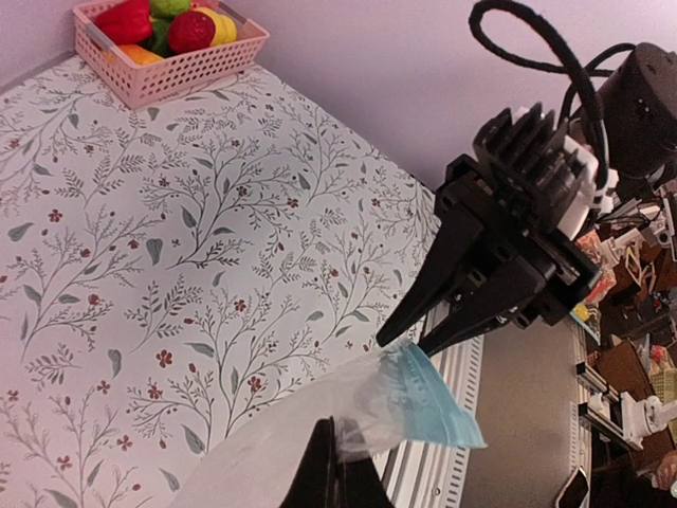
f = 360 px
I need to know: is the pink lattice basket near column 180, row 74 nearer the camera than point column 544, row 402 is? yes
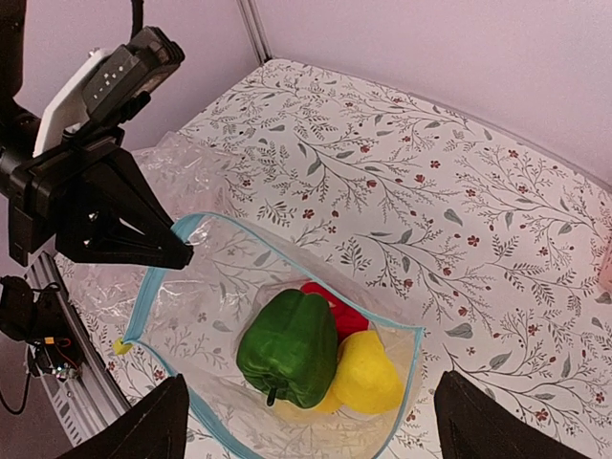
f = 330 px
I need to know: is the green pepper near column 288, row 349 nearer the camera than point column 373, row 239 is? yes
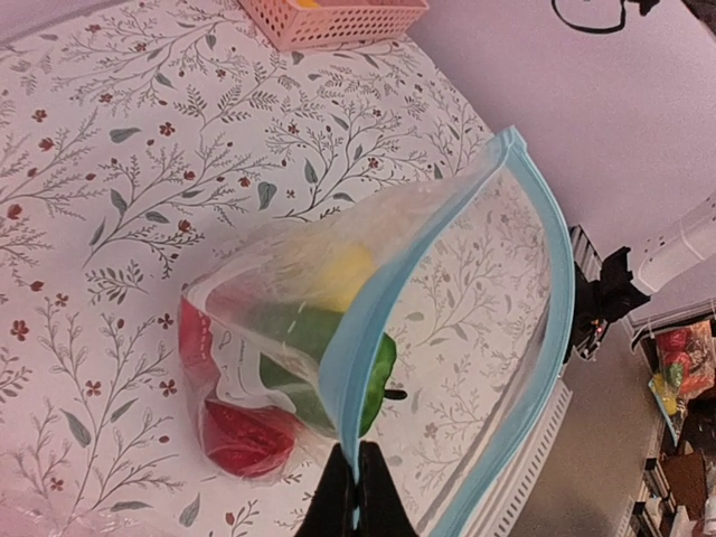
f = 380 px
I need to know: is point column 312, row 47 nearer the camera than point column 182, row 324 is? no
